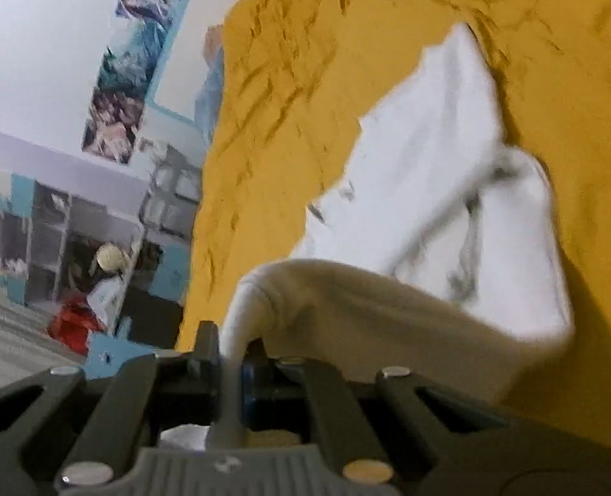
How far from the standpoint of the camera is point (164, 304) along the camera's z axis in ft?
8.510

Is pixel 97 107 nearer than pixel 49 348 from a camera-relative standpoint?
Yes

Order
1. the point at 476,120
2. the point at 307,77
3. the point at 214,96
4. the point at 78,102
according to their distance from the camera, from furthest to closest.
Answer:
1. the point at 78,102
2. the point at 214,96
3. the point at 307,77
4. the point at 476,120

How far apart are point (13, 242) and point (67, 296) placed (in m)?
0.582

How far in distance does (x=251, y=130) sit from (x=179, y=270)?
1.180 metres

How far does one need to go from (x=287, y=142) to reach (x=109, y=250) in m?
1.574

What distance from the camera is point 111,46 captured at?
6.340 ft

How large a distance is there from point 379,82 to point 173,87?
167.7cm

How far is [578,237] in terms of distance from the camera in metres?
0.230

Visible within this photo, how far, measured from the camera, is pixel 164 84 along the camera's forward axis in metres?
2.058

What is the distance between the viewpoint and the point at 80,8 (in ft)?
5.838

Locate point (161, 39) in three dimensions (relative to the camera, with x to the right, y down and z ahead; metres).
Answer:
(-0.617, -0.928, 1.922)

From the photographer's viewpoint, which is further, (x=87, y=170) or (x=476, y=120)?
(x=87, y=170)

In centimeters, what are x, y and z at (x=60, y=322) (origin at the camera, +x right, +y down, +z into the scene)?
(-154.7, 49.3, 276.4)

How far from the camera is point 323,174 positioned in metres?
0.769

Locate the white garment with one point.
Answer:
(458,178)

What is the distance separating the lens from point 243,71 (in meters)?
1.517

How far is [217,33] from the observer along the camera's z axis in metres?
1.840
